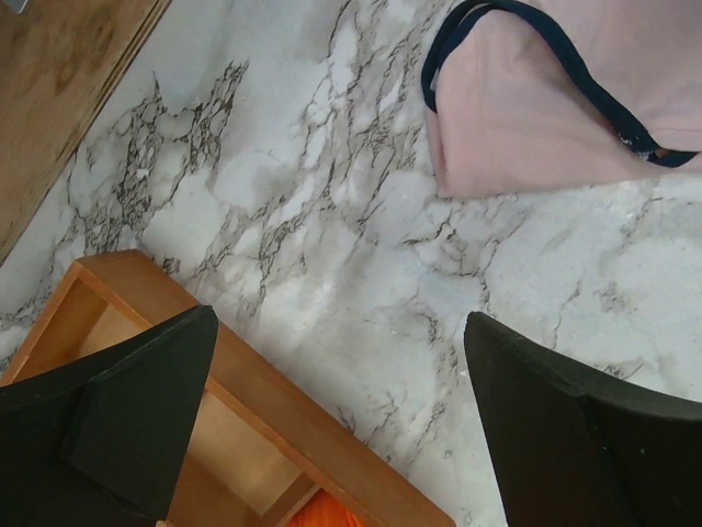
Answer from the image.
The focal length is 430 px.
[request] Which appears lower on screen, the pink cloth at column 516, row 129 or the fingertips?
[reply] The fingertips.
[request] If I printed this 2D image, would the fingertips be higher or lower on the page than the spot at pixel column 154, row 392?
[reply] Higher.
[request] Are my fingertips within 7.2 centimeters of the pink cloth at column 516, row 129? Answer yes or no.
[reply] No.
